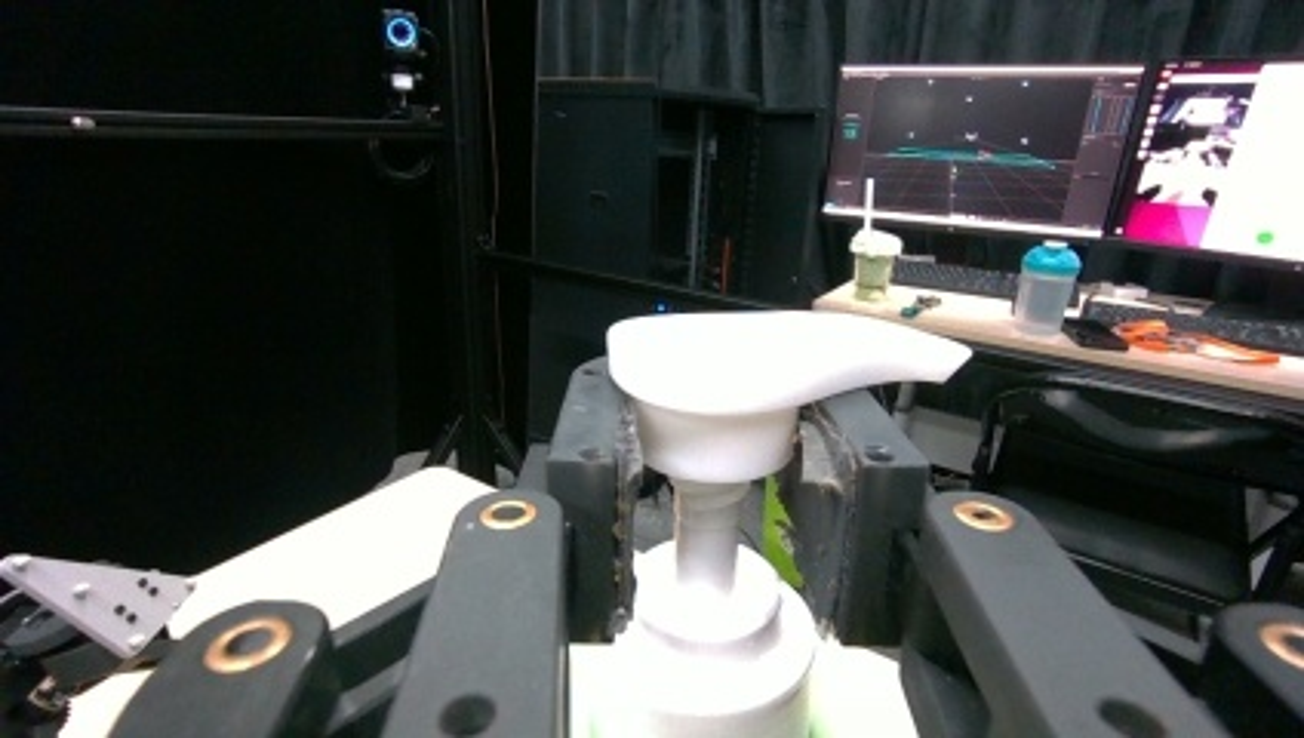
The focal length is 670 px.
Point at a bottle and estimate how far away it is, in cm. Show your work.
Location: (1053, 265)
Opposite edges: (1028, 333), (1059, 240)
Apparent size = √((1059 − 1028)² + (333 − 240)²) = 98 px
Physical size ≈ 16.8 cm
Depth = focal length × physical size ÷ apparent size = 670 × 16.8 ÷ 98 = 114.9 cm
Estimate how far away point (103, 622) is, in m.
0.32
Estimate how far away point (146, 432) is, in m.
1.26
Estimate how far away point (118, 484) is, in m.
1.24
